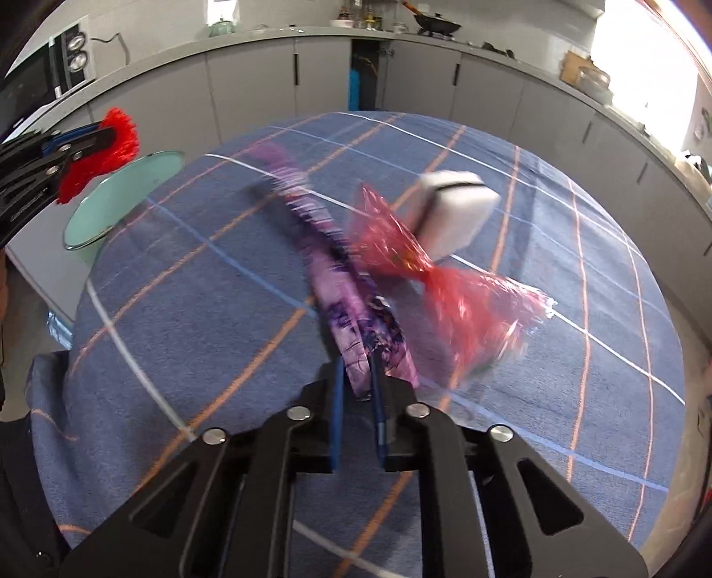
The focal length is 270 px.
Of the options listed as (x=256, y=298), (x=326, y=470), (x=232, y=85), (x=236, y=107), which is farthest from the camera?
(x=236, y=107)

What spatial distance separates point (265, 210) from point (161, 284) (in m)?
0.097

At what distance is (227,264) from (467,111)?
1.697 meters

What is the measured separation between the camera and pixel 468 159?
0.280 meters

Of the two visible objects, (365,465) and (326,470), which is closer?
(326,470)

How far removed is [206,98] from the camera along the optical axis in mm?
624

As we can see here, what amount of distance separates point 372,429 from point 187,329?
11.1cm

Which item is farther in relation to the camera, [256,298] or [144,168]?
[144,168]

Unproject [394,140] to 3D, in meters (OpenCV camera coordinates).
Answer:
(0.050, -0.181, 0.291)

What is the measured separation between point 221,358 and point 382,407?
8.9cm

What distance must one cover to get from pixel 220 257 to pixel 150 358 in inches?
3.19

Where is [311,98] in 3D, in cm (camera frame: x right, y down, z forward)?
(-18.4, -87.4, 101.0)

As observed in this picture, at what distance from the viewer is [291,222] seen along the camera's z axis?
0.194 metres

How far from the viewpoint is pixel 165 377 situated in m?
0.112

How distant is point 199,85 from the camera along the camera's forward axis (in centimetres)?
56.8

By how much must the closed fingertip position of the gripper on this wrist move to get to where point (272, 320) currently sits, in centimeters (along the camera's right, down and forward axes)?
(-4.4, -2.1, 1.4)

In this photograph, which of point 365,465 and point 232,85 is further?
point 232,85

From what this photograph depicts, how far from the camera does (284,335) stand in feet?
0.455

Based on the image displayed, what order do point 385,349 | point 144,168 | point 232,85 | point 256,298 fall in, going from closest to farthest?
point 385,349 < point 256,298 < point 144,168 < point 232,85

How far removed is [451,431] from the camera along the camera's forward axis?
0.065 m

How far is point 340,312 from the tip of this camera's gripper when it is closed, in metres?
0.028

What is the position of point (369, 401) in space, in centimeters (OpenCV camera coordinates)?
(0.8, 5.1, 12.0)

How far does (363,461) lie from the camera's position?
102mm

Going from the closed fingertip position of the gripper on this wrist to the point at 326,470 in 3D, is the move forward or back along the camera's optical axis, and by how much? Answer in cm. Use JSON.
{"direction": "back", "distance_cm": 6.5}

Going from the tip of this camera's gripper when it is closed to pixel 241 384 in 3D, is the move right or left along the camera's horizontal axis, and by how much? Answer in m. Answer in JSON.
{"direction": "left", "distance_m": 0.055}

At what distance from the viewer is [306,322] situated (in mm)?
145

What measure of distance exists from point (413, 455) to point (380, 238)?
0.387 feet
